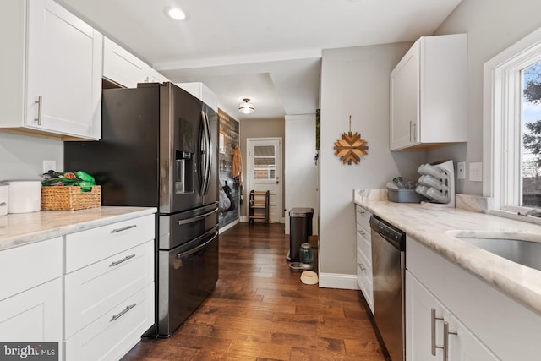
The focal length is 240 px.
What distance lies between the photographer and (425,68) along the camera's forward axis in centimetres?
173

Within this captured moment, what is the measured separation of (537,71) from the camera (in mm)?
1270

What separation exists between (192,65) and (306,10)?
1.41 m

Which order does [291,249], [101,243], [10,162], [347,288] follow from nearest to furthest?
1. [101,243]
2. [10,162]
3. [347,288]
4. [291,249]

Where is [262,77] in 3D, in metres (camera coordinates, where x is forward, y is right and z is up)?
(3.26, -0.11, 1.43)

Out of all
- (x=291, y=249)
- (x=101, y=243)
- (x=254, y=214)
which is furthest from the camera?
(x=254, y=214)

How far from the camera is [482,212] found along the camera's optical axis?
59.3 inches

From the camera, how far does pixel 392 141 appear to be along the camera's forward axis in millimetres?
2207

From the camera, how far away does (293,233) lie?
3.08m

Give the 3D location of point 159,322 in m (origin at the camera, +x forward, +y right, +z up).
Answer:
(1.58, -0.75, -0.96)

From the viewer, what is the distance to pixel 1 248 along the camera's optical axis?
30.6 inches

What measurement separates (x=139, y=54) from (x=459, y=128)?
3.01m

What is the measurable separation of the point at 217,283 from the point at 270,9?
2517 millimetres

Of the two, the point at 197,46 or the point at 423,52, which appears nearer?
the point at 423,52

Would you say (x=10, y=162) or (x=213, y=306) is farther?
(x=213, y=306)

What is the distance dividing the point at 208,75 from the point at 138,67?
100cm

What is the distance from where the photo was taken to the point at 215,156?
89.5 inches

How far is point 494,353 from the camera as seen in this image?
1.88 ft

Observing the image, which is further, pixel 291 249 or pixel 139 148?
pixel 291 249

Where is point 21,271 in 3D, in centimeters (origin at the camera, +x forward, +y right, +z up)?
(84, -89, -33)

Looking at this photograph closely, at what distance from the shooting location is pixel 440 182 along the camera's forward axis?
1800mm

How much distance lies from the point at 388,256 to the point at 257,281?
60.7 inches

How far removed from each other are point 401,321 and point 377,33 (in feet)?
7.41
